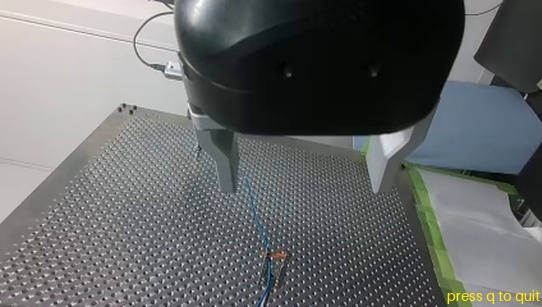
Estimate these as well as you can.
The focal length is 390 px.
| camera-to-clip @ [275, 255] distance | 70 centimeters |
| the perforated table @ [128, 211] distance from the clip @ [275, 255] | 29 centimeters |
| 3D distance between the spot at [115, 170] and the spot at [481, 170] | 99 centimeters |
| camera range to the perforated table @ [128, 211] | 74 centimeters |
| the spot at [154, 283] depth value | 62 centimeters |
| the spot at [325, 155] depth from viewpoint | 107 centimeters |
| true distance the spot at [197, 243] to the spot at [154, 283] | 11 centimeters |
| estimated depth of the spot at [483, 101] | 139 centimeters |
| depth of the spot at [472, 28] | 154 centimeters |
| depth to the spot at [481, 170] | 114 centimeters |
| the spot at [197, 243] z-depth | 70 centimeters |
